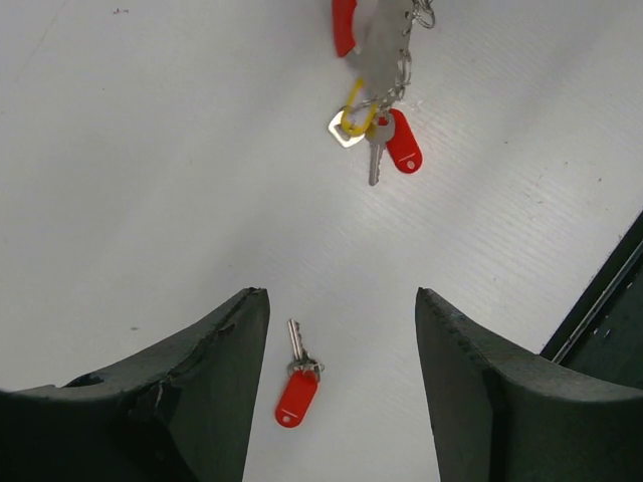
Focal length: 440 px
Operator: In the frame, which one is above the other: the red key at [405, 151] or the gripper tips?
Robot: the red key at [405, 151]
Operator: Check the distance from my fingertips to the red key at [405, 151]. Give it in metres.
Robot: 0.204 metres
